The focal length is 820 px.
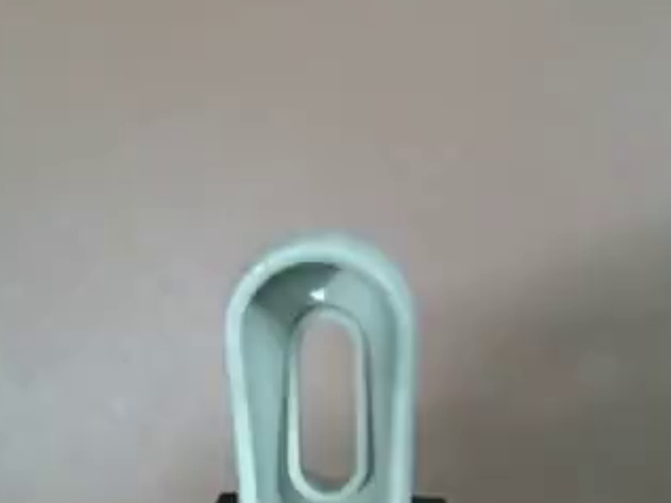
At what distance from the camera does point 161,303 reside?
0.382 meters

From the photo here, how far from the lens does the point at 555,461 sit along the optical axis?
1.197ft

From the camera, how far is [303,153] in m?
0.387

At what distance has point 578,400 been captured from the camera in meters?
0.368

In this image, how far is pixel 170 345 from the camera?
0.379 metres

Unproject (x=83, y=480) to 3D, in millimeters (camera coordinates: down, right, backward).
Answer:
(104, -114, -374)

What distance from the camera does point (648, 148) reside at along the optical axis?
0.379 m

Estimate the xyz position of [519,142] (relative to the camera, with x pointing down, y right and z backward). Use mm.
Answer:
(-51, 86, -382)

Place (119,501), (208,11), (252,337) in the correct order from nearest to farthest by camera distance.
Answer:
(252,337)
(119,501)
(208,11)

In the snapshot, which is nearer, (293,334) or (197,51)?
(293,334)

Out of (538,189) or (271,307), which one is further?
(538,189)

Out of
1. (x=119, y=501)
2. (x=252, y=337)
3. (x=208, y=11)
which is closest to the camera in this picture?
(x=252, y=337)

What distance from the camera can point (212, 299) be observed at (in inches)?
15.00

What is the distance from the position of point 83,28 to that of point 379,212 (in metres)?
0.166

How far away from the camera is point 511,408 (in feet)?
1.209

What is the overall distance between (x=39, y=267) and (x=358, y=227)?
14.9cm

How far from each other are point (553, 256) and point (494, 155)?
0.055m

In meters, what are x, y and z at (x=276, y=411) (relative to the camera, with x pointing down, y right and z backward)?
(0.028, -0.010, -0.142)

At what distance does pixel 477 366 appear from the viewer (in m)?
0.372

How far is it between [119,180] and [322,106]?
101 mm

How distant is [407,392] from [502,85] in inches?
10.94

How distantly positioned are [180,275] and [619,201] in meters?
0.206

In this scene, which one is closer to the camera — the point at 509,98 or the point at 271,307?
the point at 271,307
